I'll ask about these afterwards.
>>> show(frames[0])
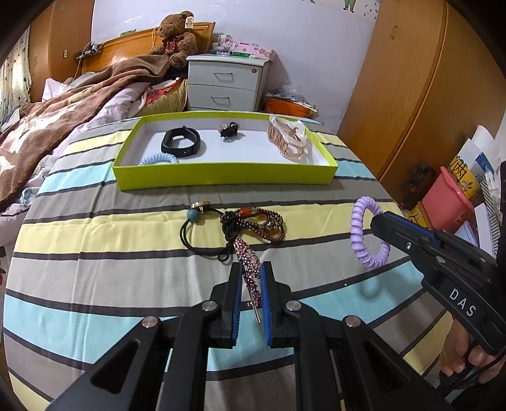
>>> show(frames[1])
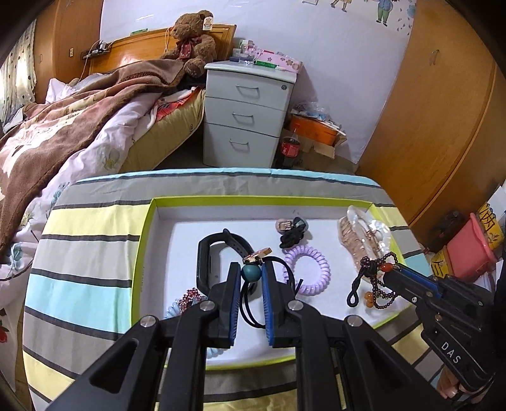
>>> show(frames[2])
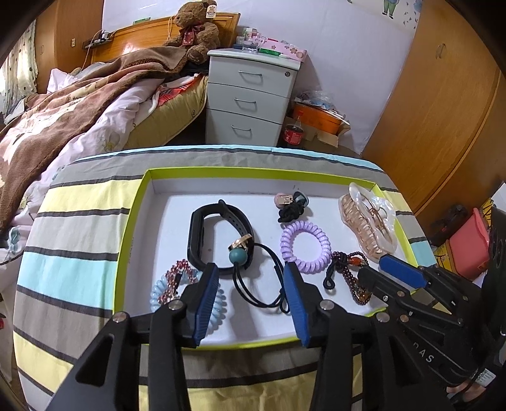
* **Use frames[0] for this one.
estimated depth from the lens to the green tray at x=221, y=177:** 0.213 m
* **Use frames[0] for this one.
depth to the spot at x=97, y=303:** 0.114 m
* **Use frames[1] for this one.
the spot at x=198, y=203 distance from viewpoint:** 0.194 m
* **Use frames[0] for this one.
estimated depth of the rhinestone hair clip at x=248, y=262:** 0.128 m
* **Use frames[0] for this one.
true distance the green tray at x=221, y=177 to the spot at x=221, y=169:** 0.013 m
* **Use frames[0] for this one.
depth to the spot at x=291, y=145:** 0.255 m
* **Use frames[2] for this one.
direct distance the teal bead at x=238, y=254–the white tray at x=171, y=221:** 0.080 m
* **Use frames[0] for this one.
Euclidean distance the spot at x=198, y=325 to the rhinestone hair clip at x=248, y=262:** 0.066 m
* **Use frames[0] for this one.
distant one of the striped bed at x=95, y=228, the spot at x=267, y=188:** The spot at x=267, y=188
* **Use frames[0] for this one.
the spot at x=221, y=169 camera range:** 0.202 m
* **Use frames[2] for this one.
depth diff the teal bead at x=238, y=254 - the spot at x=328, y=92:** -0.861 m
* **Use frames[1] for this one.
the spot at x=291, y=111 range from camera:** 1.041 m
